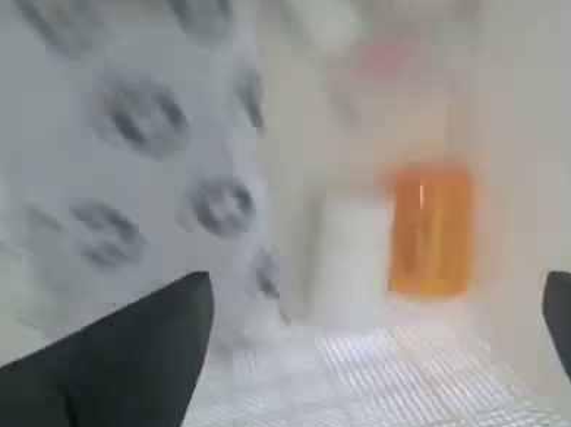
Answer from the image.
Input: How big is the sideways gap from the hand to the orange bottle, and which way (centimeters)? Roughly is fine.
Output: right by 4 cm
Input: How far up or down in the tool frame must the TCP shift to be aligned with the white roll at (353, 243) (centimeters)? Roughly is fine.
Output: down by 4 cm
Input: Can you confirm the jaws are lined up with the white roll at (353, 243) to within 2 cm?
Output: no
